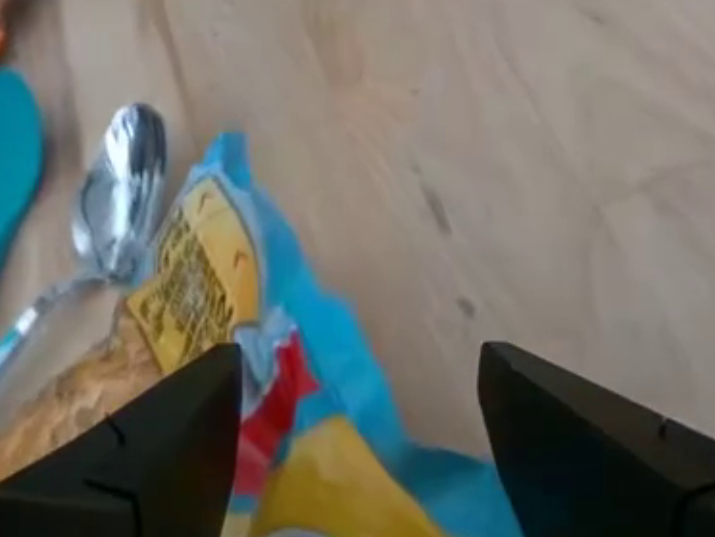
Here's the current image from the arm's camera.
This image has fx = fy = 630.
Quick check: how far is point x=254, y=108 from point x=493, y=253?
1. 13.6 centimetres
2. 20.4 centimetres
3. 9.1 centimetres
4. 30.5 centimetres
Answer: 3
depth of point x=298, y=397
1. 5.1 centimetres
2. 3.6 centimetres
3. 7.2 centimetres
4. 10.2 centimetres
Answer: 4
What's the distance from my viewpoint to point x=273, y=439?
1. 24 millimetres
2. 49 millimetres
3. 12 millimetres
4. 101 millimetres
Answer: 4
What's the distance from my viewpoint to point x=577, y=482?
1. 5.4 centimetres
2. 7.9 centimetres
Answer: 2
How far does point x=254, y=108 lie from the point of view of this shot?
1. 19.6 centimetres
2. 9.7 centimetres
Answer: 1
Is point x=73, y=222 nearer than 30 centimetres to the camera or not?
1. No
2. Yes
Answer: 2
